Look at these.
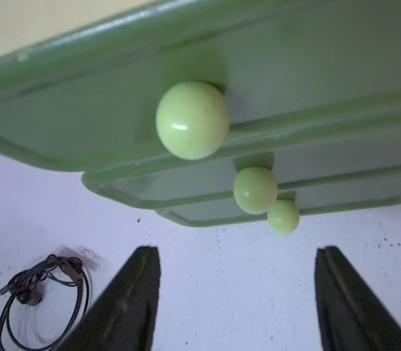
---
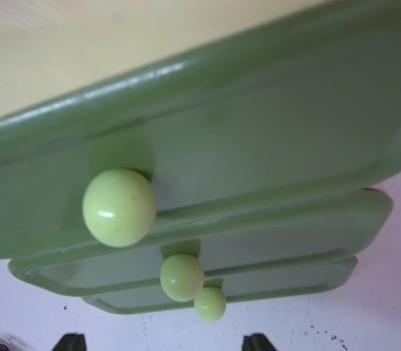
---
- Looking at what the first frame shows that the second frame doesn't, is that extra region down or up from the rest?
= down
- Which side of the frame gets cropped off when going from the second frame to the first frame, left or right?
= right
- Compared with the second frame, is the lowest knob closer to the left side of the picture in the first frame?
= no
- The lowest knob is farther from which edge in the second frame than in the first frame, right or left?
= right
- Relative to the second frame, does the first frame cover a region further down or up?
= down
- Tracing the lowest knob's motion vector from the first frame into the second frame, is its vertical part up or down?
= down
